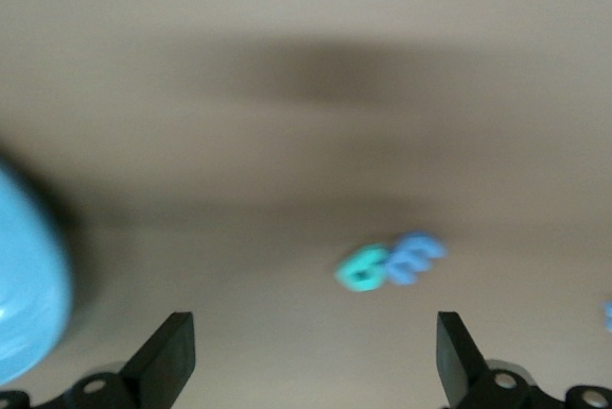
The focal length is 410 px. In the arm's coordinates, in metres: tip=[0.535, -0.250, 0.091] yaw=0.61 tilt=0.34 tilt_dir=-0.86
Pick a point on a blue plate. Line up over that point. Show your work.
Blue plate: pixel (25, 277)
Where the gripper would land: (319, 200)
Error right in the picture ≈ -0.186 m
Error up in the picture ≈ -0.042 m
Picture right, in the arm's axes = (cos(yaw), sin(yaw)) = (cos(0.61), sin(0.61)) = (0.820, 0.573)
Picture up, in the arm's axes = (-sin(yaw), cos(yaw)) = (-0.573, 0.820)
Move = error right * picture right + error up * picture up = -0.186 * (0.820, 0.573) + (-0.042) * (-0.573, 0.820) = (-0.128, -0.141) m
Target = tip + move = (0.535, -0.250) + (-0.128, -0.141) = (0.407, -0.391) m
Distance to move = sqrt((-0.128)^2 + (-0.141)^2) = 0.190 m
Lined up to begin with (within 0.02 m)? 0.190 >= 0.02, so no
